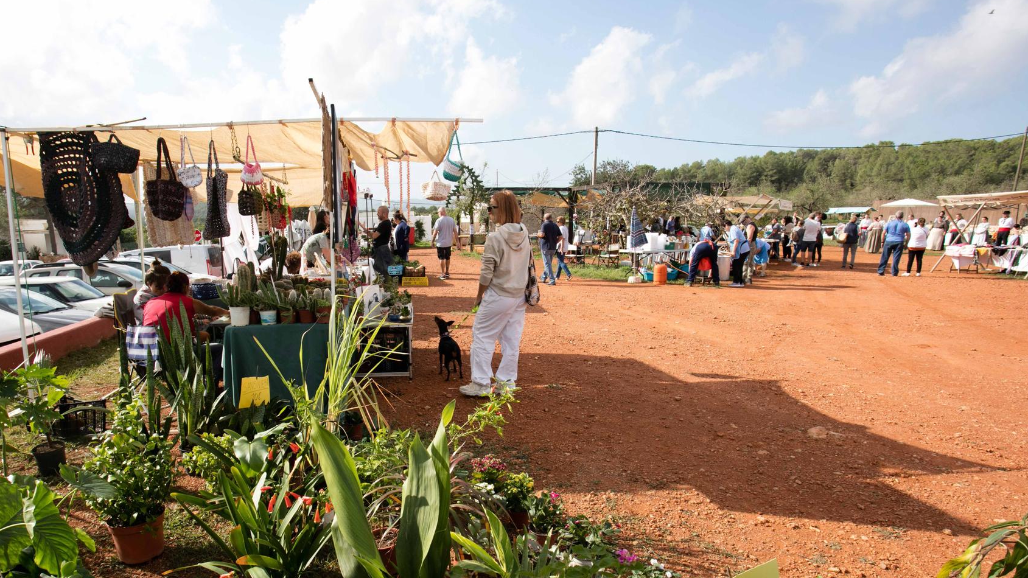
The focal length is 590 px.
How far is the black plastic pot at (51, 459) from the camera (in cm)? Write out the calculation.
Edge pixels: (49, 440), (49, 478)
Actual span ~ 22.8 cm
Span in the image = 478 - 440 = 38 px
Depth = focal length * actual span / span in the image = 590 * 22.8 / 38 = 354.0 cm
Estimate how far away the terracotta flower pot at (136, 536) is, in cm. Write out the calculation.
Edge pixels: (109, 530), (164, 516)
Actual span ~ 26.5 cm
Span in the image = sqrt((164 - 109)**2 + (530 - 516)**2) = 57 px
Depth = focal length * actual span / span in the image = 590 * 26.5 / 57 = 274.3 cm
